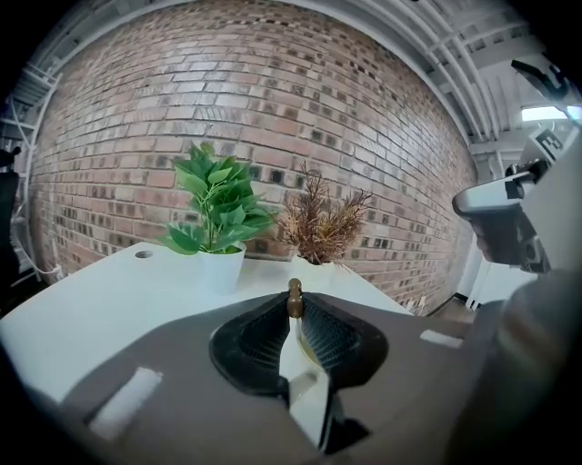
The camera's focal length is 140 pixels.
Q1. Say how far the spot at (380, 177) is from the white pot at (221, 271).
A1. 67.9 cm

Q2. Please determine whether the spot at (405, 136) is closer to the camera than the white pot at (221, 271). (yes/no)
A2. no

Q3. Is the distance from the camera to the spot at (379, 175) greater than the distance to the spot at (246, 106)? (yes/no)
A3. yes

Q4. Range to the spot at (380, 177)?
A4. 53.5 cm

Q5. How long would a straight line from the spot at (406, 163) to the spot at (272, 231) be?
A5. 76.6 cm

